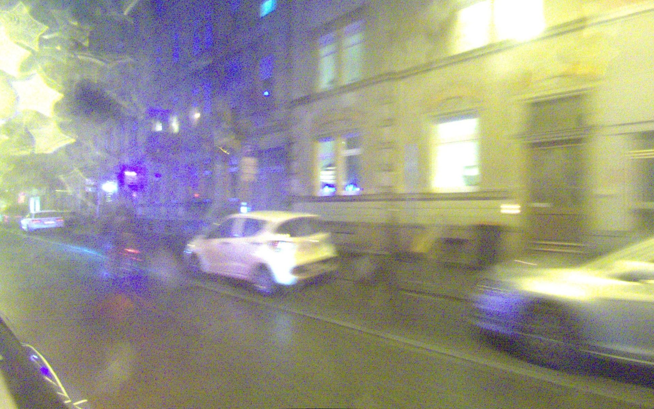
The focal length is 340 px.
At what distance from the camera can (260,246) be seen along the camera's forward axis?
245 inches

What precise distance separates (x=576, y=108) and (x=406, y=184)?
509 centimetres

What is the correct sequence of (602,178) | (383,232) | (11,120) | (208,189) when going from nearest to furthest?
(602,178), (383,232), (208,189), (11,120)

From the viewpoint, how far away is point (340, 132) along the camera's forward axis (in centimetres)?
1083

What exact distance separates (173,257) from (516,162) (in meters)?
9.94

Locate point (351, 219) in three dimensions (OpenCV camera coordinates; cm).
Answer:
(91, 49, 1041)

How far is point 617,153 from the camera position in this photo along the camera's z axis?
652 cm

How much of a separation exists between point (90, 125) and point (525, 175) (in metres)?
33.0

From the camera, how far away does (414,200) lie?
9.15 metres

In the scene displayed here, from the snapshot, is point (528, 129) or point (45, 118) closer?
point (528, 129)

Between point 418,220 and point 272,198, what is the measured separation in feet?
20.7

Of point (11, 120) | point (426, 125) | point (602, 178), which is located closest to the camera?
point (602, 178)

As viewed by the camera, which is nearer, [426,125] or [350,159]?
[426,125]

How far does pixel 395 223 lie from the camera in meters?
9.36

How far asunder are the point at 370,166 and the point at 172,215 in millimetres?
12939

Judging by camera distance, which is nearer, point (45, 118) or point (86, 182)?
point (86, 182)

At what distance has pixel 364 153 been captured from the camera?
33.2 feet

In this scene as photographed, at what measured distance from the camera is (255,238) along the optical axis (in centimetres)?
636

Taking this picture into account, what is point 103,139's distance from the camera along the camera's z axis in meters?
26.7

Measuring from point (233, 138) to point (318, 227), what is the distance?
29.1 ft

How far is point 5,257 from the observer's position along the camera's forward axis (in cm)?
1077

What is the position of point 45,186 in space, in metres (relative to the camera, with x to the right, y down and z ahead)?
(-29.66, -1.75, 36.49)

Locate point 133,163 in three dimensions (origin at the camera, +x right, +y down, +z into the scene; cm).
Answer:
(-1227, -251, 2215)
